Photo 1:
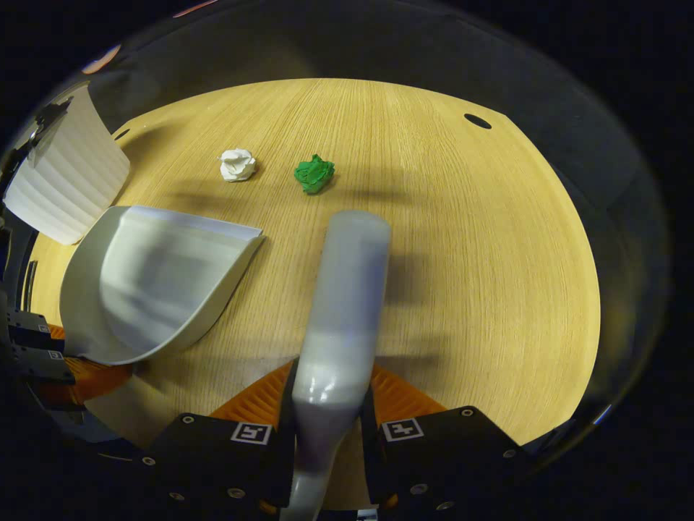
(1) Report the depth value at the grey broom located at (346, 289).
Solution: 10.6 cm
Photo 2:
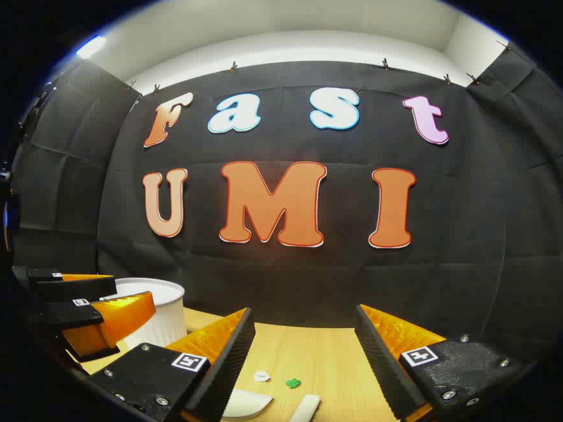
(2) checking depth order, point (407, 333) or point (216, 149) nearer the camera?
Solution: Point (407, 333)
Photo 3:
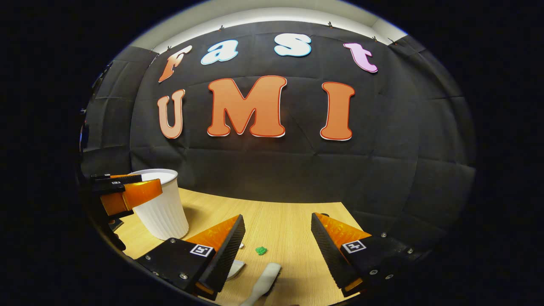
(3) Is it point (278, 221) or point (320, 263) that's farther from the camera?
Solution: Point (278, 221)
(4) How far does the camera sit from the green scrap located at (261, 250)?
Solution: 31.4 cm
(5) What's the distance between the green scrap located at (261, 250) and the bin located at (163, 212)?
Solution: 28.6 cm
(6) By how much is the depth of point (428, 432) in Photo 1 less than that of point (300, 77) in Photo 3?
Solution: 38.1 cm
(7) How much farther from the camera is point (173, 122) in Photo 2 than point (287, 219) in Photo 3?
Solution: 29.2 cm
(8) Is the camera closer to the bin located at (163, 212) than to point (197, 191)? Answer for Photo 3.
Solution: Yes
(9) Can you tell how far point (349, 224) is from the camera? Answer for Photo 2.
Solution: 58.8 cm
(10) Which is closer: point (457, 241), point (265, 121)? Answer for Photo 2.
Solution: Point (457, 241)
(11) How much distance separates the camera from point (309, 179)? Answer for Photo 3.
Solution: 56.8 cm
